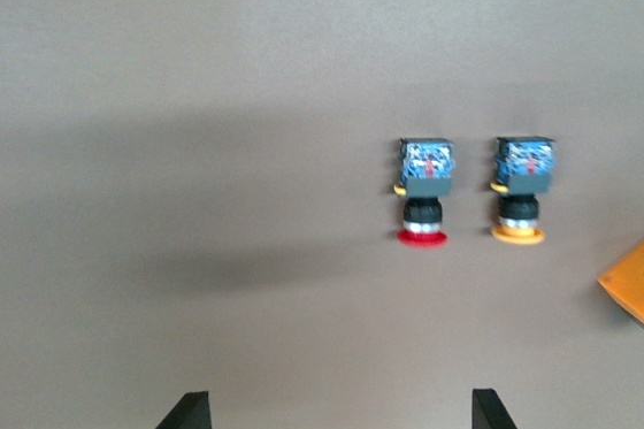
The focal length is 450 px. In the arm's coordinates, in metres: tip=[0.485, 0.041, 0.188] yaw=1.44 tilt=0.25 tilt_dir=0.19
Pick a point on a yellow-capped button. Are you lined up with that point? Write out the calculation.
Yellow-capped button: at (523, 186)
Where the gripper would land: (333, 228)
Error right in the image ~ 0.137 m
Error up in the image ~ 0.035 m
Image right, in the arm's axes = (cos(yaw), sin(yaw)) = (cos(1.44), sin(1.44)) = (0.130, 0.991)
Image up, in the arm's axes = (-sin(yaw), cos(yaw)) = (-0.991, 0.130)
Move = error right * image right + error up * image up = 0.137 * (0.130, 0.991) + 0.035 * (-0.991, 0.130) = (-0.017, 0.140) m
Target = tip + move = (0.485, 0.041) + (-0.017, 0.140) = (0.468, 0.181) m
Distance to move = sqrt((-0.017)**2 + 0.140**2) = 0.141 m
Lined up (within 0.02 m)? 0.141 >= 0.02, so no
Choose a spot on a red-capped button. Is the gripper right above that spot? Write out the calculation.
Red-capped button: at (422, 189)
Where the gripper would land: (333, 228)
Error right in the image ~ 0.063 m
Error up in the image ~ 0.036 m
Image right, in the arm's axes = (cos(yaw), sin(yaw)) = (cos(1.44), sin(1.44)) = (0.130, 0.991)
Image up, in the arm's axes = (-sin(yaw), cos(yaw)) = (-0.991, 0.130)
Move = error right * image right + error up * image up = 0.063 * (0.130, 0.991) + 0.036 * (-0.991, 0.130) = (-0.027, 0.067) m
Target = tip + move = (0.485, 0.041) + (-0.027, 0.067) = (0.458, 0.108) m
Distance to move = sqrt((-0.027)**2 + 0.067**2) = 0.072 m
Lined up (within 0.02 m)? 0.072 >= 0.02, so no
